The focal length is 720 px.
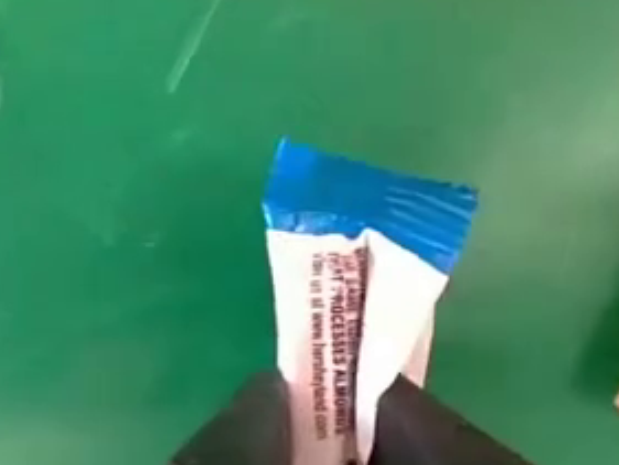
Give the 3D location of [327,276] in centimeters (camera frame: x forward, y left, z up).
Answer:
(10.0, -0.2, -0.6)

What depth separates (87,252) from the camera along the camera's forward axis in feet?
0.41

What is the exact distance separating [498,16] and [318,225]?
0.187 feet

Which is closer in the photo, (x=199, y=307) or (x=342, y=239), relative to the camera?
(x=342, y=239)

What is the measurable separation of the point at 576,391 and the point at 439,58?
6.6 cm

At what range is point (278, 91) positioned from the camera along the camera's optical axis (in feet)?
0.42

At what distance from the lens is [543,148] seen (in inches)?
5.23

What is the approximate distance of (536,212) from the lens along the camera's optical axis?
133mm

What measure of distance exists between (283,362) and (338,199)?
2.5 centimetres

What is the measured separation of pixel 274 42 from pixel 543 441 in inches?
3.50

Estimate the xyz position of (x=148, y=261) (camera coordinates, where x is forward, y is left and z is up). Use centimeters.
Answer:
(12.7, 2.9, -0.5)

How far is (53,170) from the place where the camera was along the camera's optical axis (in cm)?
12.5

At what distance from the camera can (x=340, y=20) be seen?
0.13 m

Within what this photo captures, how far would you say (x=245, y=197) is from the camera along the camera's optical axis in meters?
0.13

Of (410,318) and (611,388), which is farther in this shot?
(611,388)

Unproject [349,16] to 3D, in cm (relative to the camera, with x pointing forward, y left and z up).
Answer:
(12.9, -0.7, 3.8)

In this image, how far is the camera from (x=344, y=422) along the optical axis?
9.7 cm

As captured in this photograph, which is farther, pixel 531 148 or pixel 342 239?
pixel 531 148

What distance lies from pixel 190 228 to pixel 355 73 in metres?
0.04

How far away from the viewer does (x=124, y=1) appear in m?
0.12
